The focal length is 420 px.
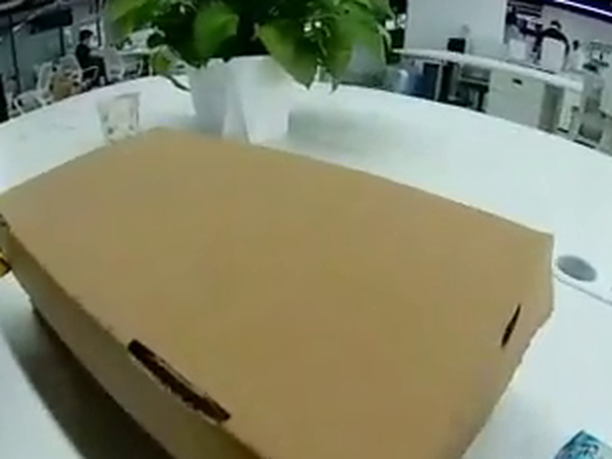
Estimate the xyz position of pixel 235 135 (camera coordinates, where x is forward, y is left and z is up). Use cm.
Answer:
(57.5, 9.7, 13.3)

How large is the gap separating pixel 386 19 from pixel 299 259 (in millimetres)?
499

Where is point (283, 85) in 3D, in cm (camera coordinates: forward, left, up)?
(57.3, 3.1, 20.5)

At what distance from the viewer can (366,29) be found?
1.613ft

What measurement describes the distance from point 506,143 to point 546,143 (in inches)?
5.10

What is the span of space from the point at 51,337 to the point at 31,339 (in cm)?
1.7

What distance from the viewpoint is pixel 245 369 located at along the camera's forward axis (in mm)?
95

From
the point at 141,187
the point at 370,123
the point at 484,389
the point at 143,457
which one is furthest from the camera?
the point at 370,123

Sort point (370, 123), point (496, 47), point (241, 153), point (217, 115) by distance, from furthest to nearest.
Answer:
point (496, 47) > point (370, 123) > point (217, 115) > point (241, 153)

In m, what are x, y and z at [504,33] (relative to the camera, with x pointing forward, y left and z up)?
(4.539, -2.427, 2.599)

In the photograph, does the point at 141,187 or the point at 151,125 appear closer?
the point at 141,187

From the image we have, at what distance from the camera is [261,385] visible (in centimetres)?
9.1

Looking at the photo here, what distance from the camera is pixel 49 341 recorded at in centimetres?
23.6

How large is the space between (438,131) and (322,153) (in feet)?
0.85

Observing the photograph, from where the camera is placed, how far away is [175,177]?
205mm

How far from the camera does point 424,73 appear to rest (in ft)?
12.83

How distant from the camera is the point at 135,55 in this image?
16.704 feet

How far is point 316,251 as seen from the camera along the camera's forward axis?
5.52 inches

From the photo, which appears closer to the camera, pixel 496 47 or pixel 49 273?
pixel 49 273

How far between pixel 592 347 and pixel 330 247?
0.21 meters

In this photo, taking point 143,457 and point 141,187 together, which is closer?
point 143,457

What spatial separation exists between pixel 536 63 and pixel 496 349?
18.321ft

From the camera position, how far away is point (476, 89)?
155.64 inches
